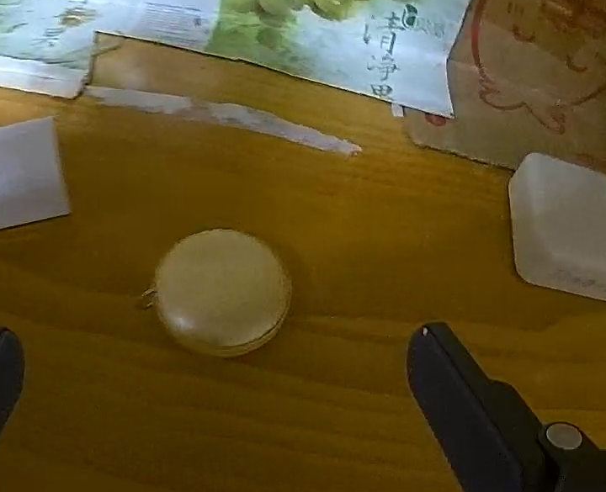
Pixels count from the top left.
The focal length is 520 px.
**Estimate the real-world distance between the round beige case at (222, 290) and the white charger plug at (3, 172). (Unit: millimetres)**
107 millimetres

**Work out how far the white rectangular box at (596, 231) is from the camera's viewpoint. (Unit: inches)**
9.1 inches

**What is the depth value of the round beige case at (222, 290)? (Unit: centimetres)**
19.7 centimetres

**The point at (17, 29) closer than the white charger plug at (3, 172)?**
no

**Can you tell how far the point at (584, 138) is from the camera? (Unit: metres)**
0.313 metres

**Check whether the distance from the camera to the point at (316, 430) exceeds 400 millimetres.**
no

